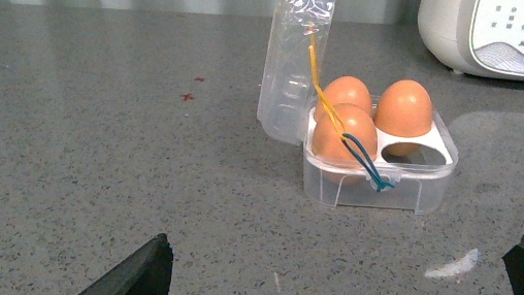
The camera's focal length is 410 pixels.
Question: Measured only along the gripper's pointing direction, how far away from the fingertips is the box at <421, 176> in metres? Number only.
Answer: 0.136

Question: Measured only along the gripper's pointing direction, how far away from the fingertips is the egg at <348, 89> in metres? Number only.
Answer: 0.199

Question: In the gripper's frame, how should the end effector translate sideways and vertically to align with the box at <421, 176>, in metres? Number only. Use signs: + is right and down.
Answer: [0.064, 0.064]

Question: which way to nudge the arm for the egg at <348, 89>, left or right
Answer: right

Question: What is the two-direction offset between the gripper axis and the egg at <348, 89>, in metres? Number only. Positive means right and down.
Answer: [0.024, 0.031]

